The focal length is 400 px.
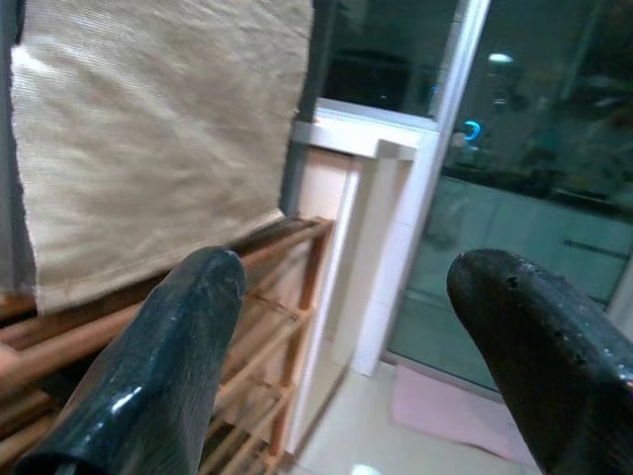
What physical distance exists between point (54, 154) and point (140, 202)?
0.07 meters

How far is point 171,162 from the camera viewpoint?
321 mm

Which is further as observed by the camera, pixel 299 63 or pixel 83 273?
pixel 299 63

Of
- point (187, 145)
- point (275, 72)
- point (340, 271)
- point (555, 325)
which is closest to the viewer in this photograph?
point (555, 325)

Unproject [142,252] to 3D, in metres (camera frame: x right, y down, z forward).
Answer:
(-0.137, 0.019, 0.315)

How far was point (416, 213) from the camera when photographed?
3.958 feet

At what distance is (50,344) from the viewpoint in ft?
0.84

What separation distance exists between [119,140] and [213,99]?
0.10 metres

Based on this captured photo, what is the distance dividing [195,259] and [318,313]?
740 millimetres

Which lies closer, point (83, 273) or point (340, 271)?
point (83, 273)

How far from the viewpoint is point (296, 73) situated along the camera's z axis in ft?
1.60

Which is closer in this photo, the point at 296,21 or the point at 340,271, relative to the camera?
the point at 296,21

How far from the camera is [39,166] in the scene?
0.24 meters

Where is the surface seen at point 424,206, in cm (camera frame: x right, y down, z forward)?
(33.8, -7.1, 120.8)

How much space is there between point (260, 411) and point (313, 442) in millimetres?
313

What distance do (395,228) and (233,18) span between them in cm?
95.7

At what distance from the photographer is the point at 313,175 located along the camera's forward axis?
77.1cm

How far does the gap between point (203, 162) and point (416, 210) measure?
943 mm

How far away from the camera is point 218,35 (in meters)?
0.33

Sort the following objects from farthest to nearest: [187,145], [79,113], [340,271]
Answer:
[340,271], [187,145], [79,113]

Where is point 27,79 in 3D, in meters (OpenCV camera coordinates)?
(-0.168, -0.087, 0.230)

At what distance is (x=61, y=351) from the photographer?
0.866ft

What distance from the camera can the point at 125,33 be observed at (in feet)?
0.85
